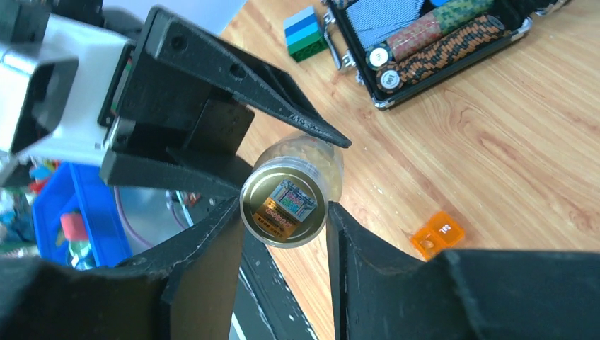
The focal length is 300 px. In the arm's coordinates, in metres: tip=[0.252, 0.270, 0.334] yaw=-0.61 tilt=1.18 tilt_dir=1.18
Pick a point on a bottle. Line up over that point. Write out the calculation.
Bottle: pixel (294, 182)
Going straight down, the gripper lands at: (284, 205)
Error right in the image ≈ 0.014 m
Error up in the image ≈ 0.008 m
Image right, in the arm's axes = (cos(yaw), sin(yaw)) = (cos(-0.61), sin(-0.61)) = (0.820, -0.573)
Image up, in the arm's axes = (-sin(yaw), cos(yaw)) = (0.573, 0.820)
Move = error right × image right + error up × image up = 0.014 × (0.820, -0.573) + 0.008 × (0.573, 0.820) = (0.016, -0.001) m
New position = tip + move = (0.252, 0.270) + (0.016, -0.001) = (0.268, 0.269) m
Distance to move = √(0.016² + (-0.001)²) = 0.016 m
Already lined up (within 0.02 m)? 0.016 < 0.02, so yes
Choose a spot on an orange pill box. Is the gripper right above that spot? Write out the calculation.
Orange pill box: pixel (438, 236)
Going straight down, the gripper lands at: (284, 205)
Error right in the image ≈ 0.050 m
Error up in the image ≈ -0.008 m
Image right, in the arm's axes = (cos(yaw), sin(yaw)) = (cos(-0.61), sin(-0.61)) = (0.820, -0.573)
Image up, in the arm's axes = (-sin(yaw), cos(yaw)) = (0.573, 0.820)
Move = error right × image right + error up × image up = 0.050 × (0.820, -0.573) + (-0.008) × (0.573, 0.820) = (0.036, -0.035) m
New position = tip + move = (0.252, 0.270) + (0.036, -0.035) = (0.288, 0.235) m
Distance to move = √(0.036² + (-0.035)²) = 0.050 m
Lined up (within 0.02 m)? 0.050 ≥ 0.02, so no
